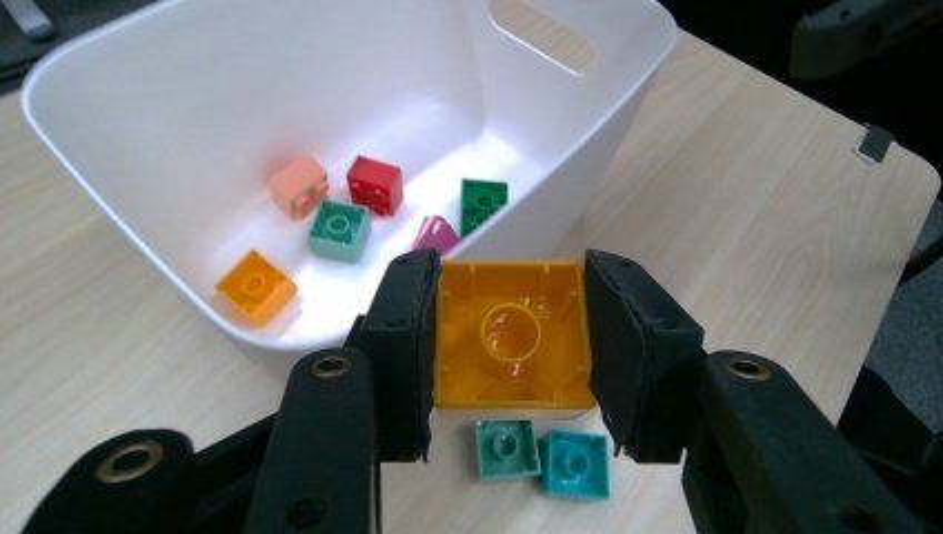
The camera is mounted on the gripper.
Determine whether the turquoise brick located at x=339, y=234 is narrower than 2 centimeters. no
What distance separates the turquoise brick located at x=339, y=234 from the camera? 30.4 centimeters
